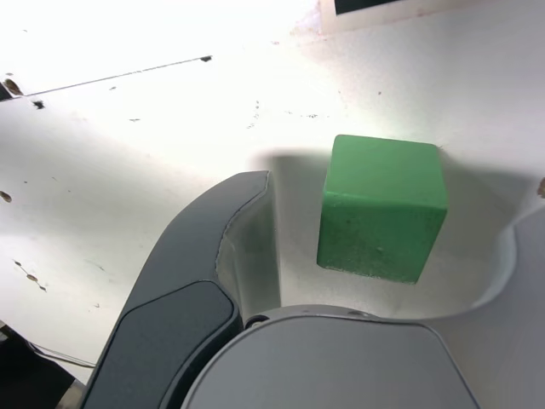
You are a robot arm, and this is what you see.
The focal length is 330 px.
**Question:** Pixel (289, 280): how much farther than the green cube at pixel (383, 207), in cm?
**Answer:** roughly 11.0 centimetres

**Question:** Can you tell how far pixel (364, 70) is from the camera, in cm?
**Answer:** roughly 12.0 centimetres

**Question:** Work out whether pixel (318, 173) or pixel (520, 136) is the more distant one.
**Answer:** pixel (318, 173)

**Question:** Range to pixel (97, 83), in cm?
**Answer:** roughly 15.2 centimetres

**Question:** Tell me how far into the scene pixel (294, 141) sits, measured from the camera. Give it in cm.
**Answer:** roughly 14.6 centimetres

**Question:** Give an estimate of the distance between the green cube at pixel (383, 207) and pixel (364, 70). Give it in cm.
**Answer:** roughly 5.2 centimetres

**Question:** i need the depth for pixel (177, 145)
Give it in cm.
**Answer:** roughly 16.4 centimetres

